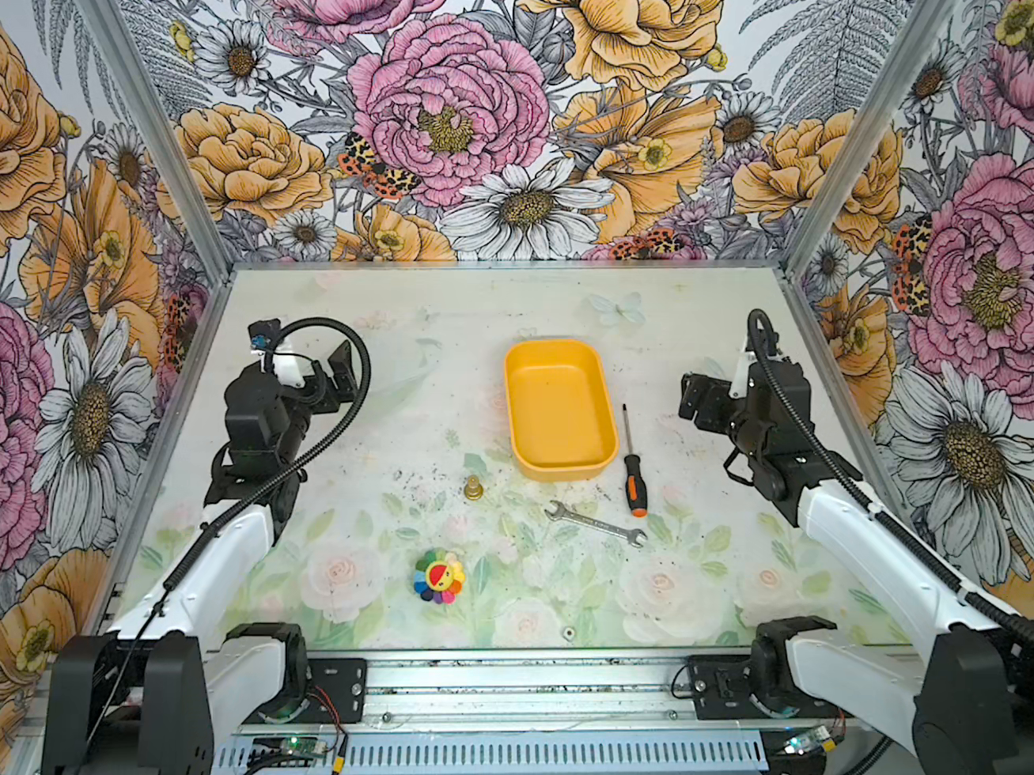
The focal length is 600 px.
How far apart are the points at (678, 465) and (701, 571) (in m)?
0.165
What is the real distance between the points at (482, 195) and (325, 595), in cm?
72.6
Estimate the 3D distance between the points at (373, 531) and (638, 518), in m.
0.395
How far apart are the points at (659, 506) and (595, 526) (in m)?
0.108
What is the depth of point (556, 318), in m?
1.158
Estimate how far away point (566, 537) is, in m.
0.885
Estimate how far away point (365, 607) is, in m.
0.822
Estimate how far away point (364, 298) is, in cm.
119.4
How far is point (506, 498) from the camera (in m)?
0.919
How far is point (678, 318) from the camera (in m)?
1.181
